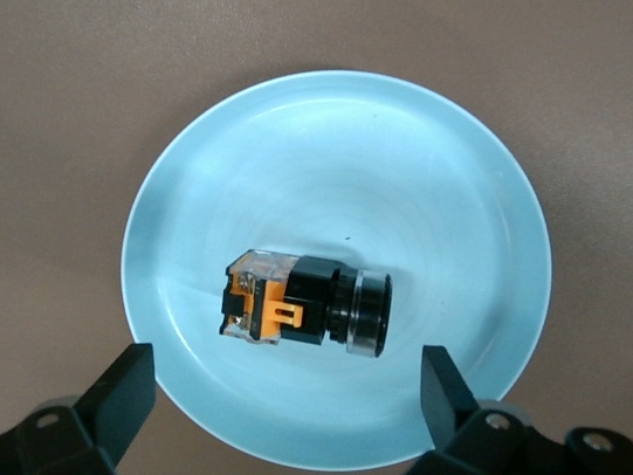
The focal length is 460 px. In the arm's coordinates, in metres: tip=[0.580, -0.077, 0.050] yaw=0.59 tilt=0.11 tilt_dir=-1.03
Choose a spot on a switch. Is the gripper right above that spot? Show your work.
Switch: pixel (307, 307)
Where the gripper would land: (291, 342)
Gap right in the picture ≈ 0.007 m
Gap up in the picture ≈ 0.017 m
Picture right, in the arm's axes = (cos(yaw), sin(yaw)) = (cos(0.59), sin(0.59)) = (0.831, 0.556)
Picture up, in the arm's axes = (-sin(yaw), cos(yaw)) = (-0.556, 0.831)
Move = gap right × picture right + gap up × picture up = 0.007 × (0.831, 0.556) + 0.017 × (-0.556, 0.831) = (-0.004, 0.018) m
Goal = tip + move = (0.580, -0.077) + (-0.004, 0.018) = (0.576, -0.059) m
Distance to move = √((-0.004)² + 0.018²) = 0.018 m
Lined up (within 0.02 m)? 0.018 < 0.02, so yes
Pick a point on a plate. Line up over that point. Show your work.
Plate: pixel (336, 170)
Where the gripper would land: (291, 342)
Gap right in the picture ≈ 0.020 m
Gap up in the picture ≈ 0.066 m
Picture right, in the arm's axes = (cos(yaw), sin(yaw)) = (cos(0.59), sin(0.59)) = (0.831, 0.556)
Picture up, in the arm's axes = (-sin(yaw), cos(yaw)) = (-0.556, 0.831)
Move = gap right × picture right + gap up × picture up = 0.020 × (0.831, 0.556) + 0.066 × (-0.556, 0.831) = (-0.020, 0.066) m
Goal = tip + move = (0.580, -0.077) + (-0.020, 0.066) = (0.560, -0.011) m
Distance to move = √((-0.020)² + 0.066²) = 0.069 m
Lined up before the move (within 0.02 m)? 0.069 ≥ 0.02, so no
